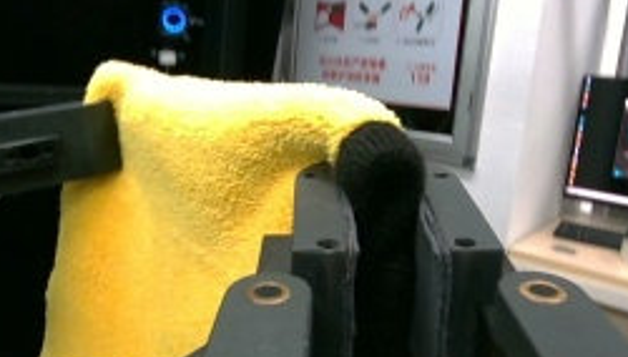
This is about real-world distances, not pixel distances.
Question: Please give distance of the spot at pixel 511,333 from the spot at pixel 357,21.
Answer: Taking depth into account, the spot at pixel 511,333 and the spot at pixel 357,21 are 1442 millimetres apart.

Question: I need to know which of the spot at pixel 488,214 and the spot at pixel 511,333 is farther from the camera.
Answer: In this photo, of the spot at pixel 488,214 and the spot at pixel 511,333, the more distant one is the spot at pixel 488,214.

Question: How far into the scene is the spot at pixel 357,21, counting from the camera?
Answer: The distance between the camera and the spot at pixel 357,21 comes out to 1438 millimetres.

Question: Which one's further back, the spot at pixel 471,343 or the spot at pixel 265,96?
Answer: As for the spot at pixel 471,343 and the spot at pixel 265,96, the farther away is the spot at pixel 265,96.

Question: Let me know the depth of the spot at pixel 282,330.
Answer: The distance between the camera and the spot at pixel 282,330 comes out to 63 millimetres.

